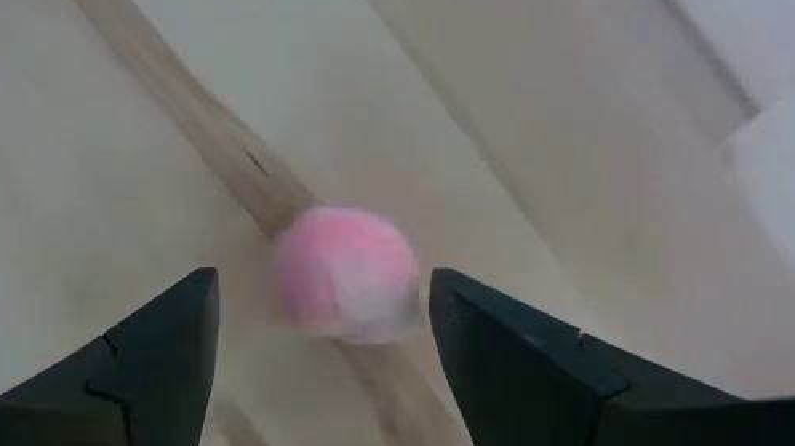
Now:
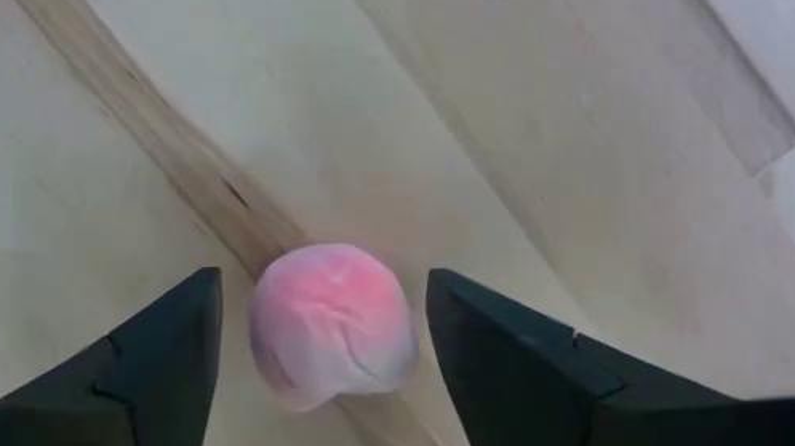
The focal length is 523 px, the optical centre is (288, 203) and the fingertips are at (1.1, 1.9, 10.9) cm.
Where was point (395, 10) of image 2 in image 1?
[398, 3]
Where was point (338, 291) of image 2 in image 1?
[349, 255]
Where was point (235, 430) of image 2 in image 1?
[250, 371]
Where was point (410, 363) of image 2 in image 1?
[408, 310]
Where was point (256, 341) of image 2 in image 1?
[273, 293]
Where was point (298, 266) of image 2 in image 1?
[312, 231]
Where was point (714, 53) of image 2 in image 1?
[680, 41]
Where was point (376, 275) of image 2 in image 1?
[385, 240]
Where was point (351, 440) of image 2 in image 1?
[353, 383]
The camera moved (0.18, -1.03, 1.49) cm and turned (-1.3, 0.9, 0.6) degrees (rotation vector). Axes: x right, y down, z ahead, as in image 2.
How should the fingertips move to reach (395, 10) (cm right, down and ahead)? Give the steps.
Same point in image 1: (398, 3)
Lens distortion: small
Without the rotation = (398, 3) rotated by (1.3, -0.9, -0.6) degrees = (388, -11)
Disparity in y = -11 - 10 = -21 px
Pixels from centre = -11 - 203 = -214 px
Depth = (focal length × move down - pixels from centre × move ahead) / disparity = (523 × (-1.03) - (-214) × 1.49) / (-21) = (-538.69 - (-318.86)) / (-21) = -219.83 / (-21) = 10.5 cm
Right of the camera = (x - centre x) × depth / focal length = (395 - 288) × 10.5 / 523 = 2.1 cm
Down from the camera = (y - centre y) × depth / focal length = (10 - 203) × 10.5 / 523 = -3.9 cm
Offset = (right, down, depth) - fingertips = (2.1, -3.9, 10.5) - (1.1, 1.9, 10.9) = (1.0, -5.8, -0.4) cm
Would closing now pinch that exact spot? no
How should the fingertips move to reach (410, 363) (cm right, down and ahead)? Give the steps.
Same point in image 1: (408, 310)
Lens distortion: small
Without the rotation = (408, 310) rotated by (1.3, -0.9, -0.6) degrees = (400, 296)
Disparity in y = 296 - 363 = -67 px
Pixels from centre = 296 - 203 = 93 px
Depth = (focal length × move down - pixels from centre × move ahead) / disparity = (523 × (-1.03) - 93 × 1.49) / (-67) = (-538.69 - 138.57) / (-67) = -677.26 / (-67) = 10.1 cm
Right of the camera = (x - centre x) × depth / focal length = (410 - 288) × 10.1 / 523 = 2.4 cm
Down from the camera = (y - centre y) × depth / focal length = (363 - 203) × 10.1 / 523 = 3.1 cm
Offset = (right, down, depth) - fingertips = (2.4, 3.1, 10.1) - (1.1, 1.9, 10.9) = (1.3, 1.2, -0.8) cm
Would closing now pinch that exact spot? yes
